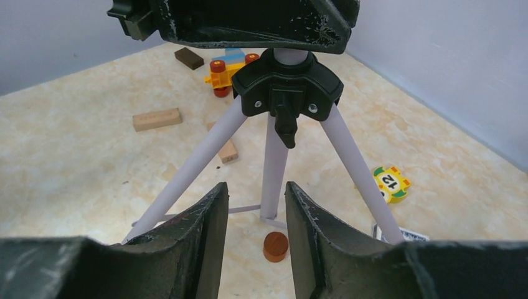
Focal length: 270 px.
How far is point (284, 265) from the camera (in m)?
0.327
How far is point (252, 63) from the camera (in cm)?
15.0
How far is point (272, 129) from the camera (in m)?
0.202
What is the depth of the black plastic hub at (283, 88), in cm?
15.2
